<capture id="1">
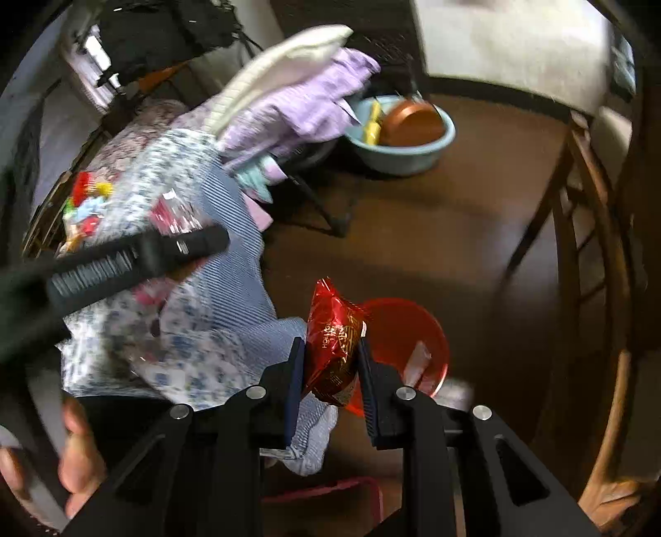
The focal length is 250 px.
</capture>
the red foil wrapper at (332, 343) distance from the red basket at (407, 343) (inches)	17.2
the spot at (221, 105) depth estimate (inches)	18.5
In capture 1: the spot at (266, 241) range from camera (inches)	33.3
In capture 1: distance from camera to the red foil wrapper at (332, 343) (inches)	4.4
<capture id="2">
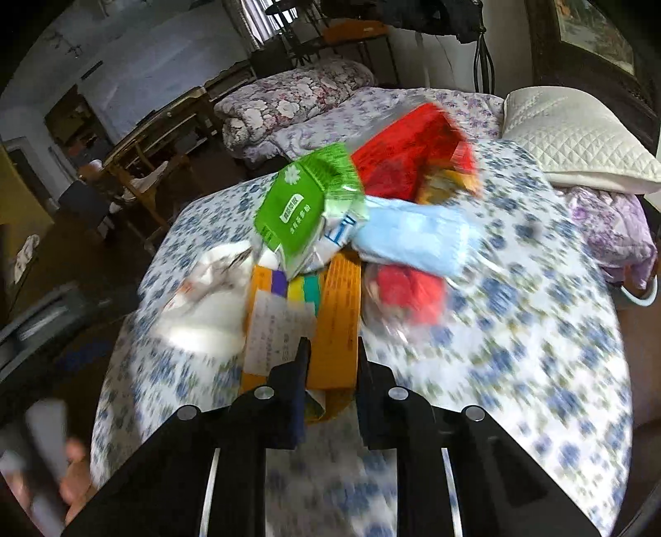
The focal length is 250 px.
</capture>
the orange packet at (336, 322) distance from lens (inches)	4.6
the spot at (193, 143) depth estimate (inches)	99.6
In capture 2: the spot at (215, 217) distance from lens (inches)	11.7
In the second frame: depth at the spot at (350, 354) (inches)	4.0
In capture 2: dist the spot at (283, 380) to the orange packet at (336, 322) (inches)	1.6
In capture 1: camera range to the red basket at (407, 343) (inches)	19.9
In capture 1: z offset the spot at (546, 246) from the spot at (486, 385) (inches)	3.0
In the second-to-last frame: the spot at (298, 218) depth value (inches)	33.5
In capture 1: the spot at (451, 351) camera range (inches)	21.0
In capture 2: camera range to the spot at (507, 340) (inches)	4.6
